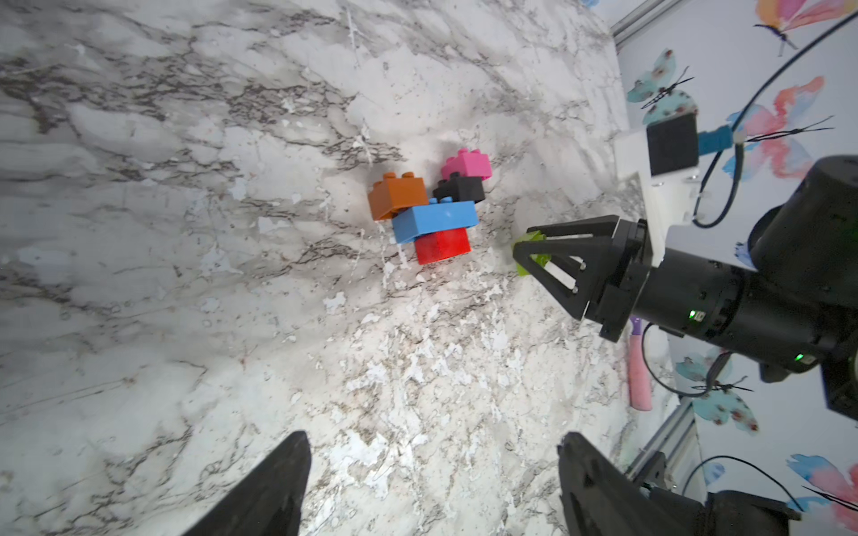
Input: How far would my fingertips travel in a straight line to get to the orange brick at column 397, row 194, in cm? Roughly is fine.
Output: roughly 15 centimetres
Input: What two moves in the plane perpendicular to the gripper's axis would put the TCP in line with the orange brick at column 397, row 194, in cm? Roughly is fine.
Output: 2 centimetres to the left; 4 centimetres up
